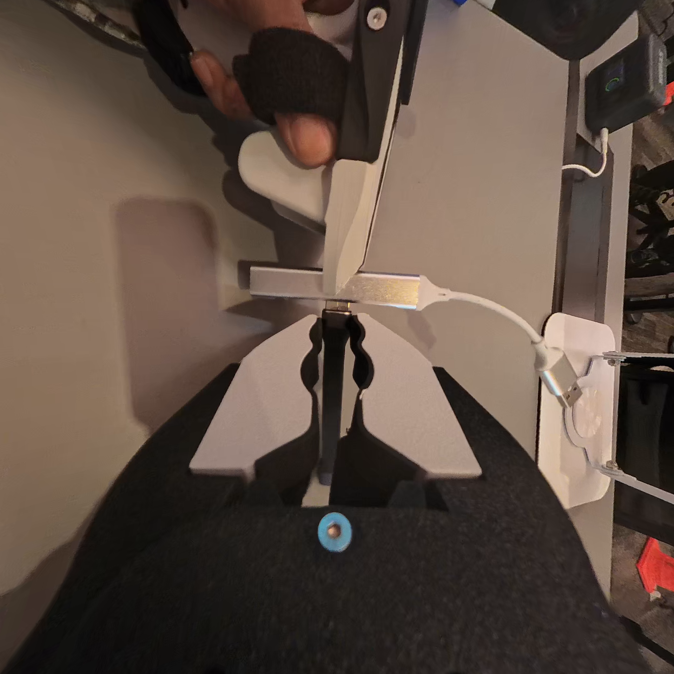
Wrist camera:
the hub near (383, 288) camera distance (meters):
0.137
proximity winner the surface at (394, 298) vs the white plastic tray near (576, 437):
surface at (394, 298)
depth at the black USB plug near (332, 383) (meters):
0.144
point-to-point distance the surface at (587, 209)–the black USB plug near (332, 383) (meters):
0.440
